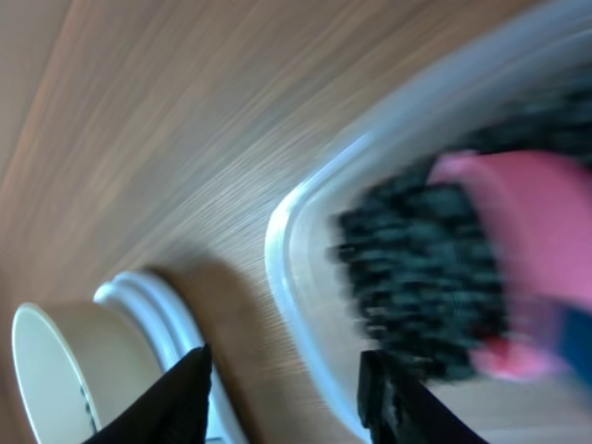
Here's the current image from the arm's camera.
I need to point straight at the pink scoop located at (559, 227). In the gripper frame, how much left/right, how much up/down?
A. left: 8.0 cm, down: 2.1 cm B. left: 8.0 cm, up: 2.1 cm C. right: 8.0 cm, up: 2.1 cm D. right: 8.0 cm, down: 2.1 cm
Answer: C. right: 8.0 cm, up: 2.1 cm
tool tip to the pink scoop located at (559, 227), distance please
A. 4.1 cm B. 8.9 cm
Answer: B. 8.9 cm
